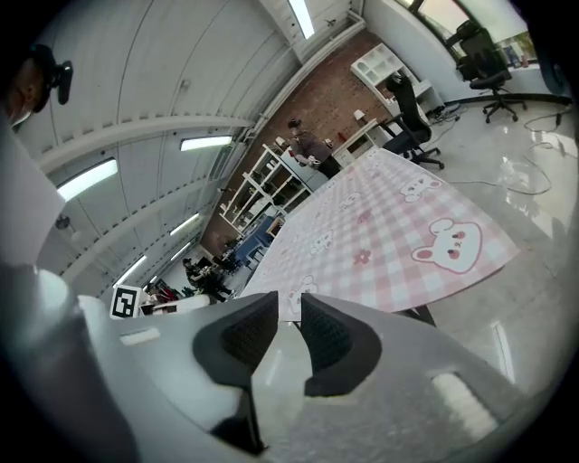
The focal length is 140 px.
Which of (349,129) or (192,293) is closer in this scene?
(349,129)

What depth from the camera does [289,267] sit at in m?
0.419

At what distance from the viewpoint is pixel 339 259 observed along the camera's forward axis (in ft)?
0.880

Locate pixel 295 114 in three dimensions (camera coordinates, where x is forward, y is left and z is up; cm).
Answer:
(277.3, -11.6, 268.9)

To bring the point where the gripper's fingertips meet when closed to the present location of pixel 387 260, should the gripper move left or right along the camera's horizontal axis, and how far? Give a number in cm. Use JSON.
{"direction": "right", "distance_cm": 15.3}

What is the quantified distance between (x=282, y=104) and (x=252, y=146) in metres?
1.386

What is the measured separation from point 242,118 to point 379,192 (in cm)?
360.0

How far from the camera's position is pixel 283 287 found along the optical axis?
352mm

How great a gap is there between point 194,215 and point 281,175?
303.0 centimetres

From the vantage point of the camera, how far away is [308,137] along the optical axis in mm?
2013

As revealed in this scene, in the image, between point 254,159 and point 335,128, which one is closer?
point 335,128

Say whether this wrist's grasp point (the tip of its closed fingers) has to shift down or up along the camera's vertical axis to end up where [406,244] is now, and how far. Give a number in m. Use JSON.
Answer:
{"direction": "up", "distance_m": 0.025}

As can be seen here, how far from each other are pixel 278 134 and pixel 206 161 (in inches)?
76.25

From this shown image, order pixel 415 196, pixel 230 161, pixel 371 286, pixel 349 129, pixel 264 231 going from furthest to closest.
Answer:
pixel 230 161 → pixel 349 129 → pixel 264 231 → pixel 415 196 → pixel 371 286

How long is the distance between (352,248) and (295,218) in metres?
0.583

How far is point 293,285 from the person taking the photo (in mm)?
325

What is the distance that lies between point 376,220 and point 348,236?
2.85 inches

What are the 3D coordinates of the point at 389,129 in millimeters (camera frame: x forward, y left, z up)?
(1296, -1250, 1215)

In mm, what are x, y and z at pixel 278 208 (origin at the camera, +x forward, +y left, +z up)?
(3617, 330, 463)

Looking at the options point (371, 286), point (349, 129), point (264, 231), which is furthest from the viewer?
point (349, 129)

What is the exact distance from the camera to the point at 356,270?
213 mm

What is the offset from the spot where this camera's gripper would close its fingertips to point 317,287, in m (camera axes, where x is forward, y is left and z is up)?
(0.151, -0.060, -0.070)

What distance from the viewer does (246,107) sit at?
2.371 m

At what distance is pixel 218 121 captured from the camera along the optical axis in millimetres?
1991

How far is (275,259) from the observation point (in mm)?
566

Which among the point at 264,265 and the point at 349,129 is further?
the point at 349,129

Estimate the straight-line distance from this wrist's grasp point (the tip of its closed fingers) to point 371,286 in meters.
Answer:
0.143
